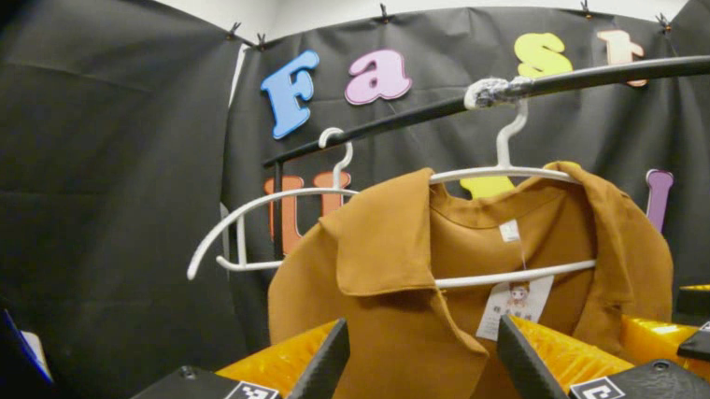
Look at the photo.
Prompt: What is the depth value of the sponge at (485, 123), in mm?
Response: No sponge in this image

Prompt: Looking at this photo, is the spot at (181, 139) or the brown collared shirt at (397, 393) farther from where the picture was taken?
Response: spot at (181, 139)

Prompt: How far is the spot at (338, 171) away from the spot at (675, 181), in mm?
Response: 905

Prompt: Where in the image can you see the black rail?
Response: (620, 76)

